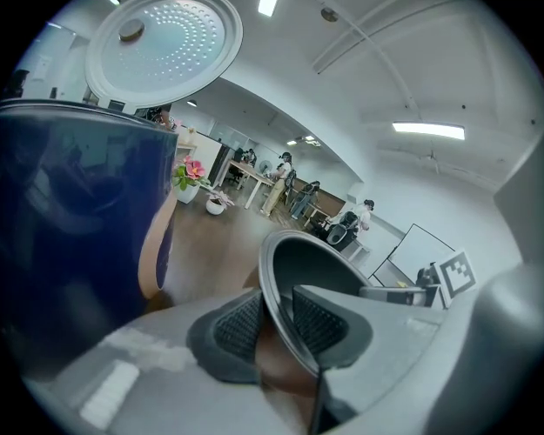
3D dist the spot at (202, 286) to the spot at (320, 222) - 12 ft
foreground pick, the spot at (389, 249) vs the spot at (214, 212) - the spot at (214, 212)
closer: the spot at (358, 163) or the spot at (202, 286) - the spot at (202, 286)
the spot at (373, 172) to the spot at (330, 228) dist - 7 ft
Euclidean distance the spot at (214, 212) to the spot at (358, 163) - 12 ft
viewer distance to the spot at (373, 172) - 10 ft
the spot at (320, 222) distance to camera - 11 ft
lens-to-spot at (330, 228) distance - 11 ft
